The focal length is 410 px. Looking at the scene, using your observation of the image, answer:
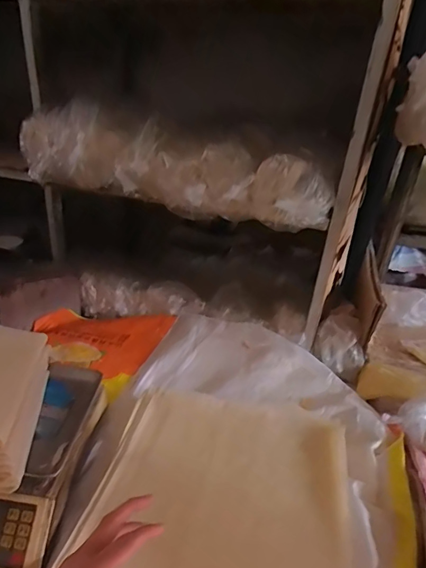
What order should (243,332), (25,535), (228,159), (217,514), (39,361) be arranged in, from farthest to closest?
(243,332) → (228,159) → (39,361) → (217,514) → (25,535)

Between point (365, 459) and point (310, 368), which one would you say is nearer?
point (365, 459)

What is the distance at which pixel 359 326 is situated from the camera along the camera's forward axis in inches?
37.85

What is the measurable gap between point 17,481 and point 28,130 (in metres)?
0.799

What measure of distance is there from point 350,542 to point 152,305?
2.460 ft

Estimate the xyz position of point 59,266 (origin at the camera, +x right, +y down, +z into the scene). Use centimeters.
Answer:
(-45.7, -4.0, 122.0)

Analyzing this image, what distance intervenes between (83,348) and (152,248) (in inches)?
25.27

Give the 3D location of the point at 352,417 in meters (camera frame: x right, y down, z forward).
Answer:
(0.244, 0.241, 0.713)

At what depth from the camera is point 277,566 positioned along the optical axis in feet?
1.483

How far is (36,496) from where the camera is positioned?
0.465m

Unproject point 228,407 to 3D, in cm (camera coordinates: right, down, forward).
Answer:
(2.7, 22.8, 71.8)

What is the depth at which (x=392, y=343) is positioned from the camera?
92.4 centimetres

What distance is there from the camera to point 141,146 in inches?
35.31

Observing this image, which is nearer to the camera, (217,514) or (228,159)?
(217,514)

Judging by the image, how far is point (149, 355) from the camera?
2.874 feet

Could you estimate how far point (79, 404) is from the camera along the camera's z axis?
602 millimetres

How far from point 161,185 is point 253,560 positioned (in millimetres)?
717

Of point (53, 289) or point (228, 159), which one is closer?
point (228, 159)

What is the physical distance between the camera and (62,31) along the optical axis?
115.6cm

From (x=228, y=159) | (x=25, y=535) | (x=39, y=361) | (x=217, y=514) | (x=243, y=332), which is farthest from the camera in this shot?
(x=243, y=332)

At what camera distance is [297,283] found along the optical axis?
4.106ft

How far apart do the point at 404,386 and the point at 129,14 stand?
3.760 feet

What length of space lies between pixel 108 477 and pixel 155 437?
102 mm
